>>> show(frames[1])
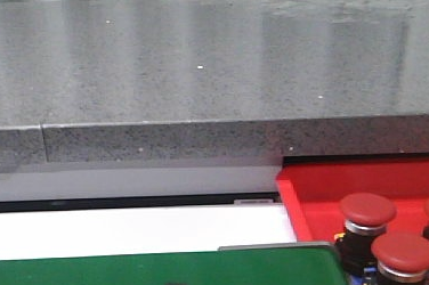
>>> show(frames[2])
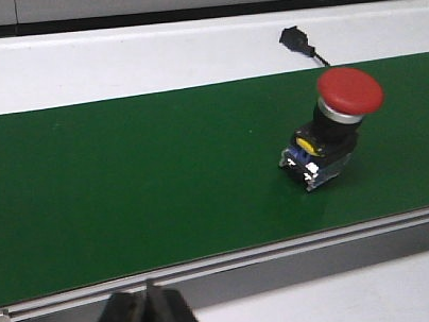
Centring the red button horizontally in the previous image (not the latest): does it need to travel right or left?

left

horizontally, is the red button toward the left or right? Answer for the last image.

right

